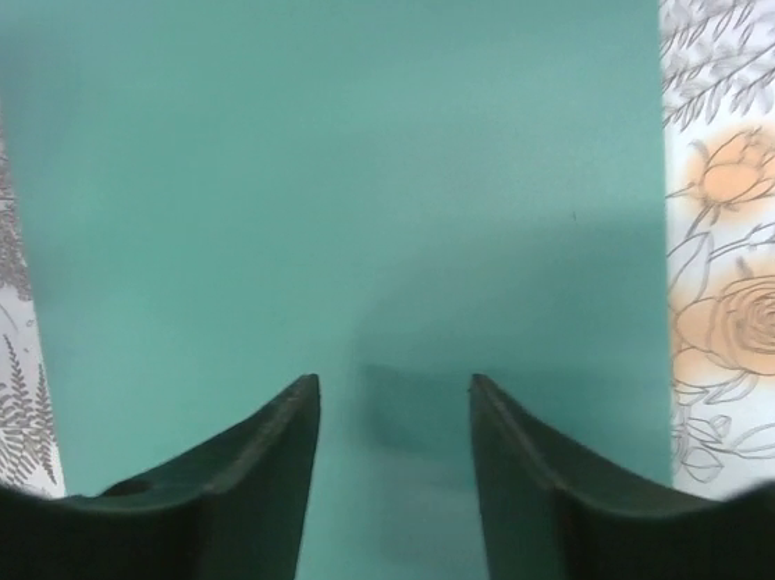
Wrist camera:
Operator: Based on this wrist cam shot, is the paper near (752, 47) left of where the TCP is now? (Y/N)
Robot: N
Operator: Would the hand remain short of the paper near (752, 47) following a 22 mm forward move along its axis? (Y/N)
Robot: Y
